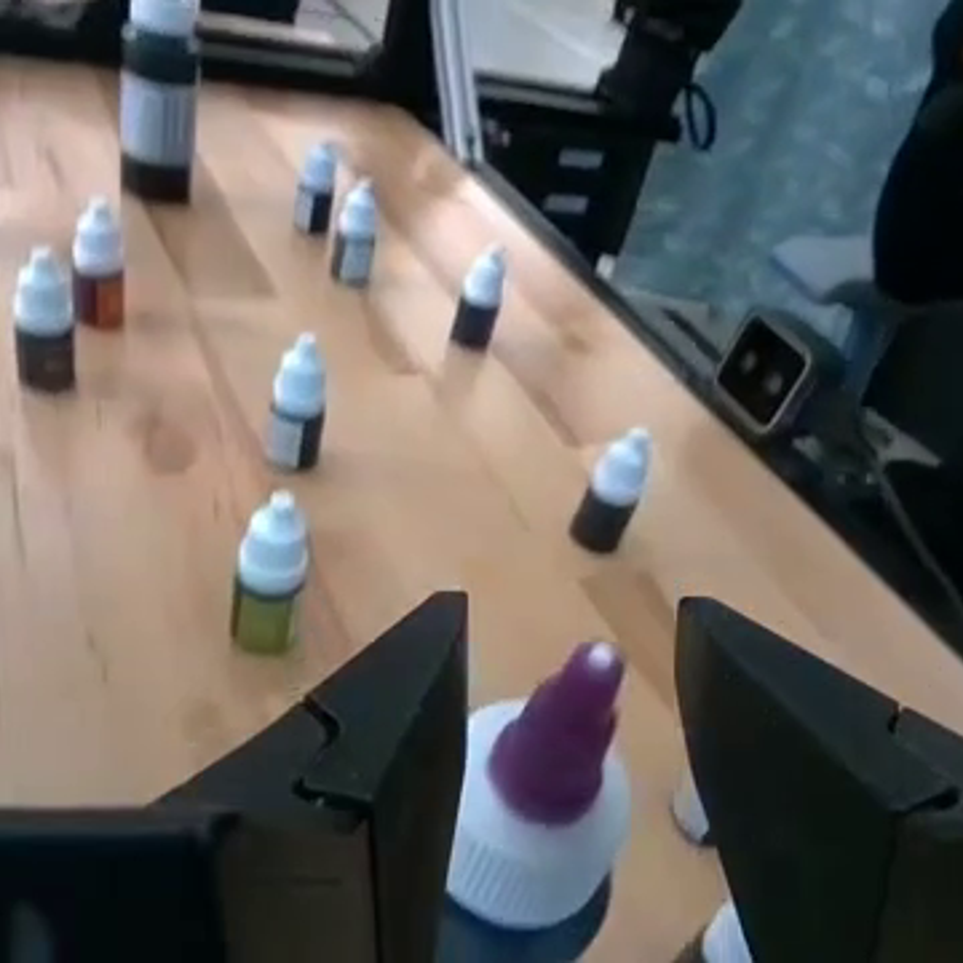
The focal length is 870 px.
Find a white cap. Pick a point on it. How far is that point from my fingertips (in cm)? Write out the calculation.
Where the fingertips would meet: pixel (588, 642), depth: about 11.0 cm
White cap: pixel (41, 282), depth: about 28.5 cm
Forward = object depth - fingertip depth = 28.5 - 11.0 = 17.5 cm
Right of the fingertips: about -16.5 cm
Down from the fingertips: about -8.8 cm
Distance = sqrt(forward^2 + right^2 + down^2) = sqrt(17.5^2 + (-16.5)^2 + (-8.8)^2) = 25.6 cm
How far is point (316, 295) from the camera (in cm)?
40.4
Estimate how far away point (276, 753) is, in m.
0.066
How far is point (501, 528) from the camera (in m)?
0.308
